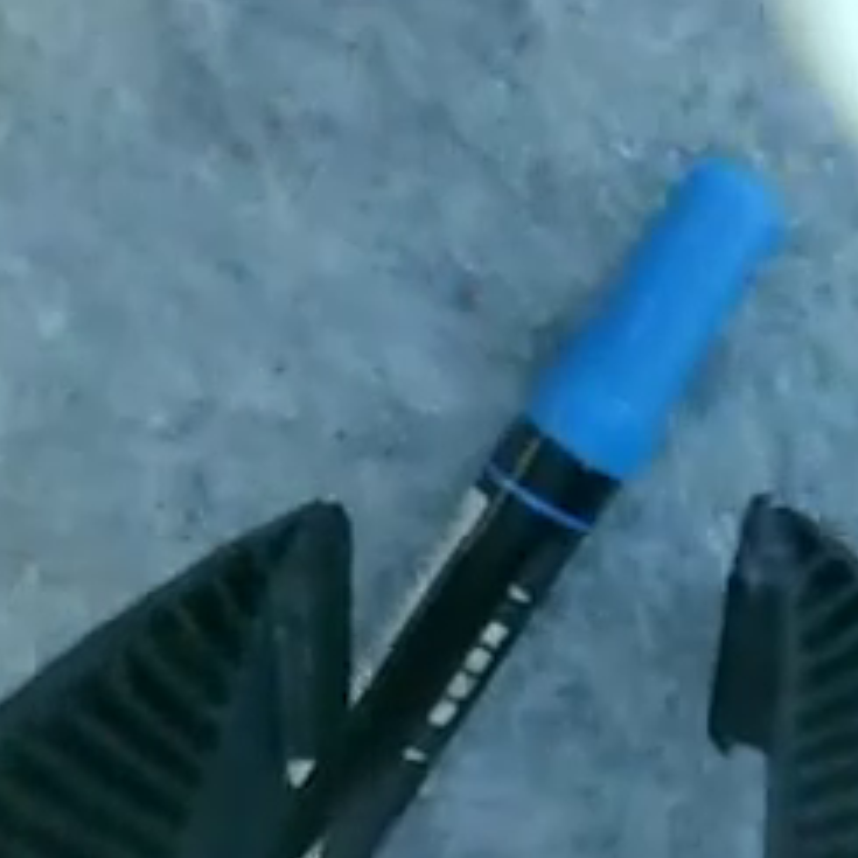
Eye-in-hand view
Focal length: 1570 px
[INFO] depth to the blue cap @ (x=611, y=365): 12.4cm
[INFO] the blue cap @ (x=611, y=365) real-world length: 2.7cm
